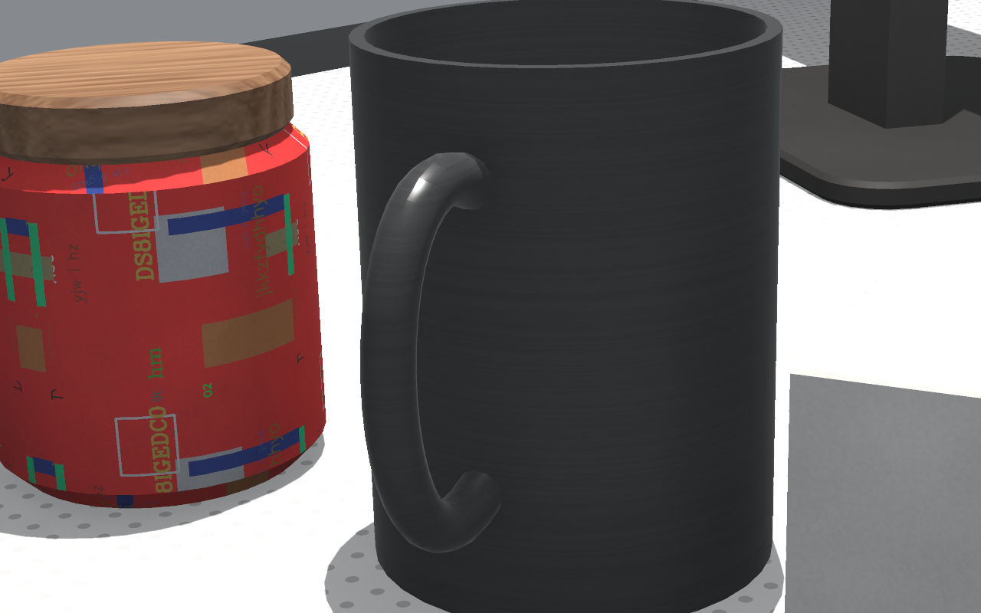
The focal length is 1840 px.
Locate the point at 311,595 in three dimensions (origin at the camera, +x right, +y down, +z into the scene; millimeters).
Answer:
(-37, 60, 381)

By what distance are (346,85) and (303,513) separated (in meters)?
0.512

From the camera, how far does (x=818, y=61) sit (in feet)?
3.051

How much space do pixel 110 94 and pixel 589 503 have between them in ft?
0.453

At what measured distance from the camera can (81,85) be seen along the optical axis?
1.340ft

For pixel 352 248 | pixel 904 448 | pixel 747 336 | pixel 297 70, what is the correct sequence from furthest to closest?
pixel 297 70 → pixel 352 248 → pixel 747 336 → pixel 904 448

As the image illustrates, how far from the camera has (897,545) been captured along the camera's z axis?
0.287 metres

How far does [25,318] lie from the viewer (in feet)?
1.350

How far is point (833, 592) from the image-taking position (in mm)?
294

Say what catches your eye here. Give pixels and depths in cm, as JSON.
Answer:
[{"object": "jar", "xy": [155, 273], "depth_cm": 40.3}]

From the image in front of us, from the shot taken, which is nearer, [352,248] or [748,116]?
[748,116]

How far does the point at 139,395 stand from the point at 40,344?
0.082ft

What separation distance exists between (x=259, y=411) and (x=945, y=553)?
0.614 feet

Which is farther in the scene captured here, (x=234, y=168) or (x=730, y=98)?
(x=234, y=168)

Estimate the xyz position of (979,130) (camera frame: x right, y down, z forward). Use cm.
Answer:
(19.3, -6.9, 72.7)

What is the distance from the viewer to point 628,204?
0.337 m

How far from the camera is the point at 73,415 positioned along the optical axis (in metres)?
0.414

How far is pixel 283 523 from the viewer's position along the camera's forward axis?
41.5 cm
